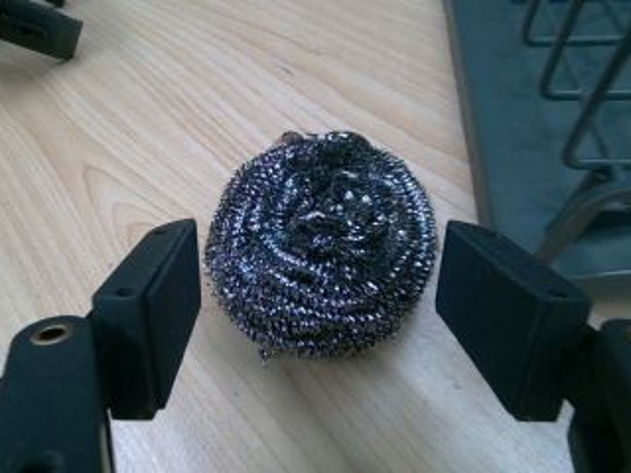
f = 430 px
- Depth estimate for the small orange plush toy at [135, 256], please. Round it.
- Can't see any small orange plush toy
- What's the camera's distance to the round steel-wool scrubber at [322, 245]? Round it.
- Around 10 cm
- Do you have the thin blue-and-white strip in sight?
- No
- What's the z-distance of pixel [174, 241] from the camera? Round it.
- Around 9 cm
